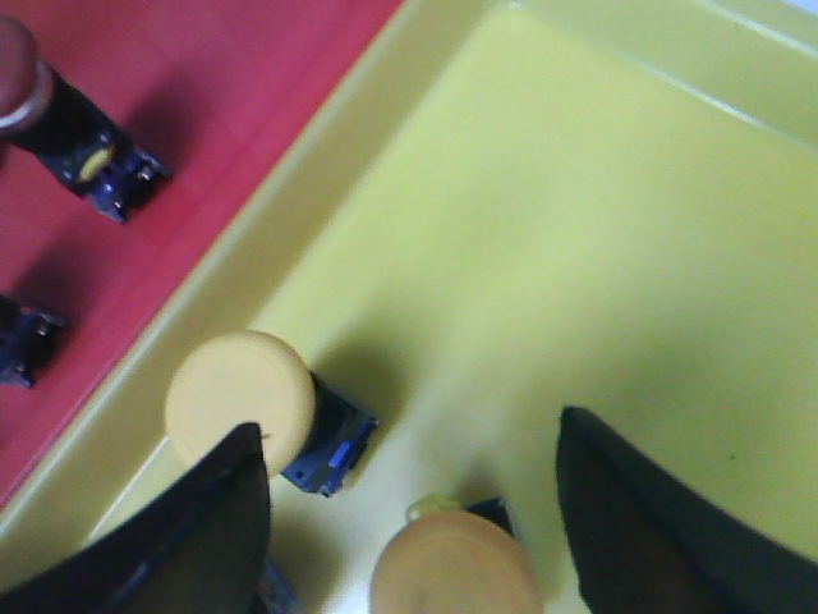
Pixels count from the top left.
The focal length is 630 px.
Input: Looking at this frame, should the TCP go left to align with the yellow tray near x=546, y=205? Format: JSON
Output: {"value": false}
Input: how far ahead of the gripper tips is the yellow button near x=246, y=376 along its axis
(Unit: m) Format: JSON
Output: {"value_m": 0.041}
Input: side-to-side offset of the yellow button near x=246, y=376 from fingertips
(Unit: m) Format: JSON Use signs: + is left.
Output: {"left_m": 0.043}
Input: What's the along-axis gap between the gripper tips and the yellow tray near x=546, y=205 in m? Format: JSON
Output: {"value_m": 0.134}
